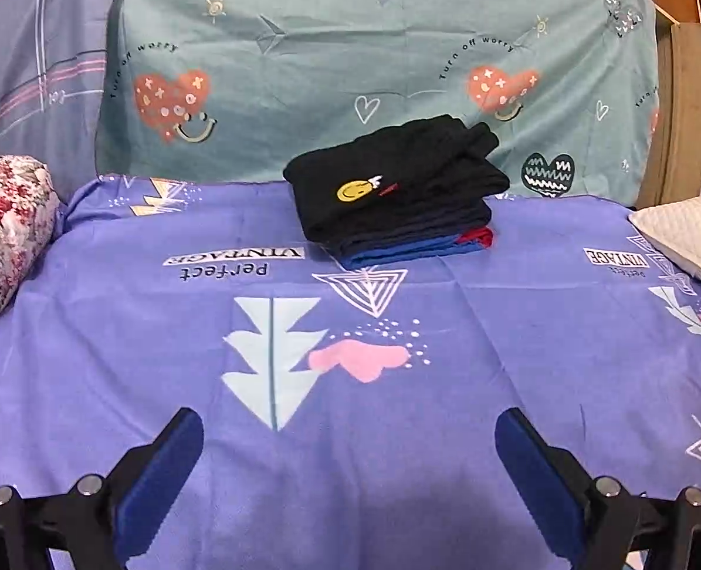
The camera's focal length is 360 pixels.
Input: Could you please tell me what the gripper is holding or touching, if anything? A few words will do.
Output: Nothing; it appears empty.
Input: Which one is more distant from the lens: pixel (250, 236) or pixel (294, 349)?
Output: pixel (250, 236)
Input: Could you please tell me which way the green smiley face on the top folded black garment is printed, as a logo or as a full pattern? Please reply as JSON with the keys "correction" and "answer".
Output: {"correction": "The smiley face is yellow, not green.", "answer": "It appears as a small logo."}
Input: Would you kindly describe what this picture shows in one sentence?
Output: A pair of black and blue gripper arms reaches over a bed with a patterned purple sheet, where a stack of folded dark clothes sits near a teal heart-print fabric at the back.
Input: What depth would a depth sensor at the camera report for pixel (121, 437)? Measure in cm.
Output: 21
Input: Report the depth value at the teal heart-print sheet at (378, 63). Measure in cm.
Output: 54
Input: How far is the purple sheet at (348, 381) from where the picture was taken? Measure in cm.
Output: 28
